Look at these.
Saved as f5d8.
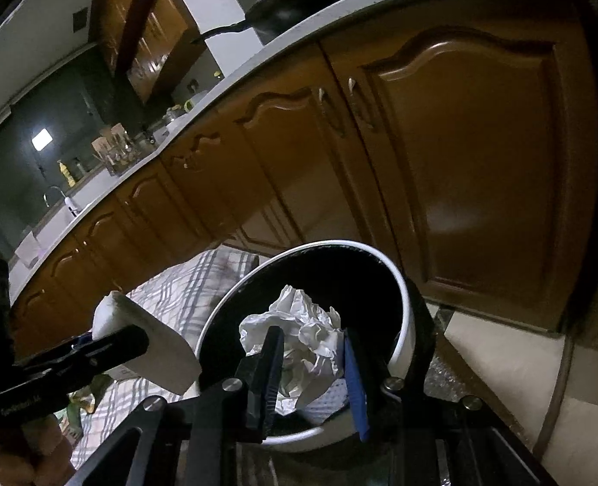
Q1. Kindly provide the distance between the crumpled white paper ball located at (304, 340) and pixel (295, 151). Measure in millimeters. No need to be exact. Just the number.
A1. 605

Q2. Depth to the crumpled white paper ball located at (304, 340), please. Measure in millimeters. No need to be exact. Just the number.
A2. 117

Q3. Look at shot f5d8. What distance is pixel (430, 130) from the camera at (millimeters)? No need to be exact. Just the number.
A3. 386

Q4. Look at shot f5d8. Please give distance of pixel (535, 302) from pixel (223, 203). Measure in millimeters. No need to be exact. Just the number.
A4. 1218

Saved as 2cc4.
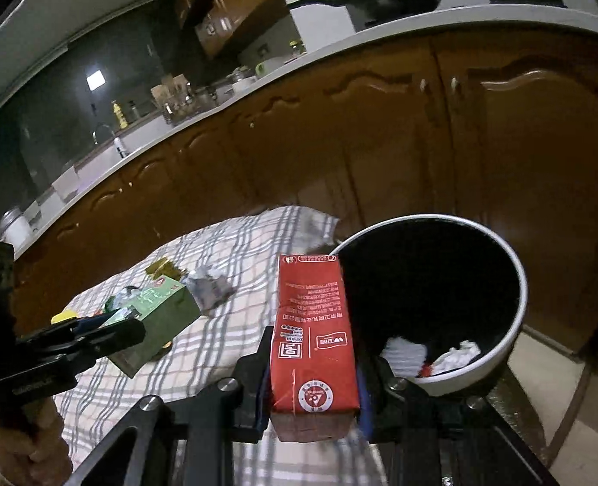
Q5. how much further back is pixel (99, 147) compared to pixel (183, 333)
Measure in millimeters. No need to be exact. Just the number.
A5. 1165

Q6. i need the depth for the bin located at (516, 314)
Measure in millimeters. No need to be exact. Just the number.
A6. 141

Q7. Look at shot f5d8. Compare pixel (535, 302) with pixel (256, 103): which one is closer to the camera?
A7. pixel (535, 302)

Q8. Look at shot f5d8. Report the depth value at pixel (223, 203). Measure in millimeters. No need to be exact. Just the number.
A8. 1195

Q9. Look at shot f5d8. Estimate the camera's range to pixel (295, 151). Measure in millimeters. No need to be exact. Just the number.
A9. 654

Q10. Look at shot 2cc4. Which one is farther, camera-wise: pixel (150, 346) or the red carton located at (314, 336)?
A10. pixel (150, 346)

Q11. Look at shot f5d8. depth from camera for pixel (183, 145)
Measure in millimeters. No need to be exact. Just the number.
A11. 1078

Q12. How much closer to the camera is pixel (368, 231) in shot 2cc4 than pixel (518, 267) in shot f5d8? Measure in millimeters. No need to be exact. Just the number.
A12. 111

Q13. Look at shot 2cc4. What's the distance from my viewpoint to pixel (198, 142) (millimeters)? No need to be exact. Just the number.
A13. 1429

